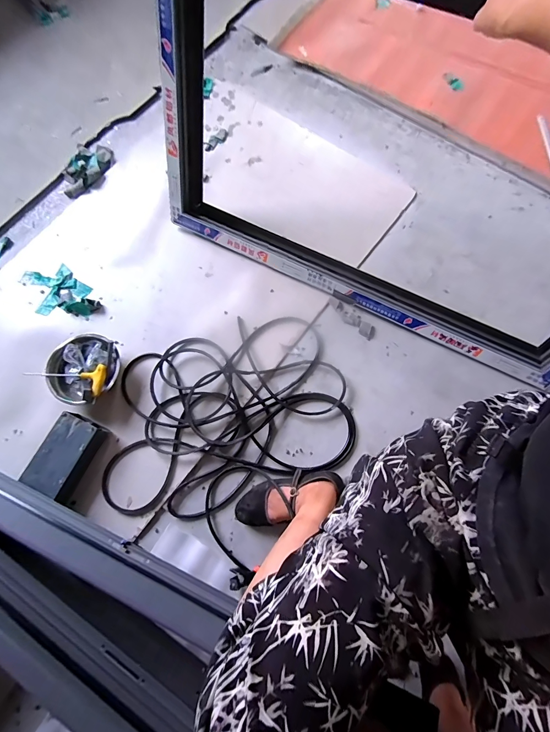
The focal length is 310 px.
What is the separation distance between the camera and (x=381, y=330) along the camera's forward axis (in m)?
0.846

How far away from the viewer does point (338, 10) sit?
1.181 meters

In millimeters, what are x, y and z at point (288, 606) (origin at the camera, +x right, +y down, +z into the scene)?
(16, 269, 332)

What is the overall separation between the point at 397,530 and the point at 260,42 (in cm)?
162.9

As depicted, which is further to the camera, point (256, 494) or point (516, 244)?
point (516, 244)

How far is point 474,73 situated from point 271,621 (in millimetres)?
1667

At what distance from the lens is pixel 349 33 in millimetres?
1222

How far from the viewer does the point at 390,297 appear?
0.844m

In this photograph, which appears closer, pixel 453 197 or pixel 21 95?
pixel 453 197

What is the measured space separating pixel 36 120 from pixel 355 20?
1.181 m

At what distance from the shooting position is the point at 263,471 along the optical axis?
28.77 inches

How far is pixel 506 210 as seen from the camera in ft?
3.140

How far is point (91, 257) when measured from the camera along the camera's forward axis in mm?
944

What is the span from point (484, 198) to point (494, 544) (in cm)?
106.2

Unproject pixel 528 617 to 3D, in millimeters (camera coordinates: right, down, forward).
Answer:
(227, 226, 261)

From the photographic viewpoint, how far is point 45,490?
685mm

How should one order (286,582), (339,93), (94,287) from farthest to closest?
(339,93)
(94,287)
(286,582)

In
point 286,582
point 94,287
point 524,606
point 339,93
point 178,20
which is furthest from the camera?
point 339,93

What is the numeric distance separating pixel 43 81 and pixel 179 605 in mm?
1711

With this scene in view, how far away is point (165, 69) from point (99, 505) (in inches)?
39.10

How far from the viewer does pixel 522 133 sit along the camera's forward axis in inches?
41.13

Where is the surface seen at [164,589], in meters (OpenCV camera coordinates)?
(-0.173, 0.356, 0.479)

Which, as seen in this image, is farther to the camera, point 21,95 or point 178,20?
point 21,95
